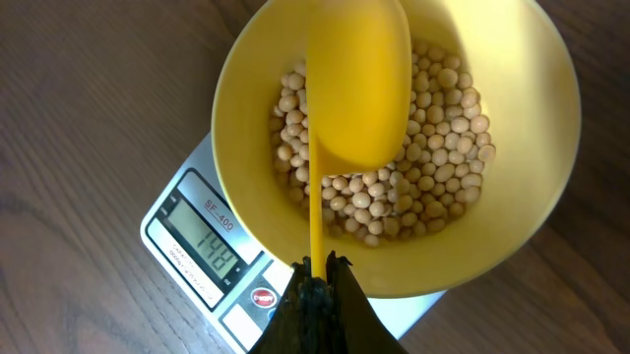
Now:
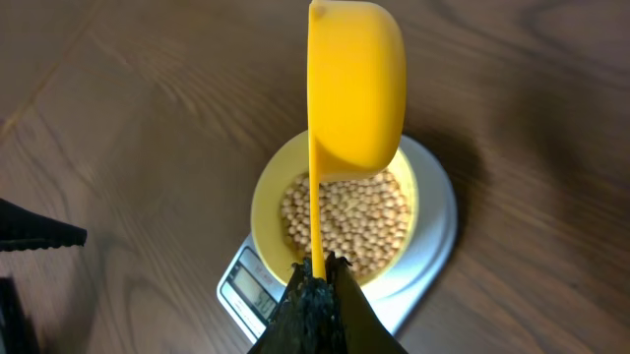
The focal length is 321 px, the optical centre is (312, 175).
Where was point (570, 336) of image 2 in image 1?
out of view
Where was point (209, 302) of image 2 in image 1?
[126, 240]
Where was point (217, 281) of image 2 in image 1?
[140, 215]
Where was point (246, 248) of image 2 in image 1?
[190, 171]
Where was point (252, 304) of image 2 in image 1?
[198, 255]
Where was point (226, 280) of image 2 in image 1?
[156, 216]
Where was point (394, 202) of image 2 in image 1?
[467, 125]
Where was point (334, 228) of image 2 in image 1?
hidden
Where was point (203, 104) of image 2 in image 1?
out of view
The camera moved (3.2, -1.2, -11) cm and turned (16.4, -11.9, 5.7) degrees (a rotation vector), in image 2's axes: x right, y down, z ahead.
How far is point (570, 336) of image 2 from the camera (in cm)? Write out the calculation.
Same point in image 1: out of view, so can't triangulate
Depth ≈ 20.0 cm
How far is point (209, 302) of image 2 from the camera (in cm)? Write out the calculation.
Same point in image 1: (126, 240)
Lens distortion: small
Without the rotation = (126, 240) rotated by (-16.4, 11.9, -5.7) degrees = (204, 349)
Disparity in y = 349 − 302 = 47 px
Pixels from centre = 349 − 175 = 174 px
Depth = (focal length × move down − pixels from centre × move ahead) ÷ disparity = (321 × (-1.2) − 174 × (-11)) ÷ 47 = (-385.2 − (-1914)) ÷ 47 = 1528.8 ÷ 47 = 32.5 cm
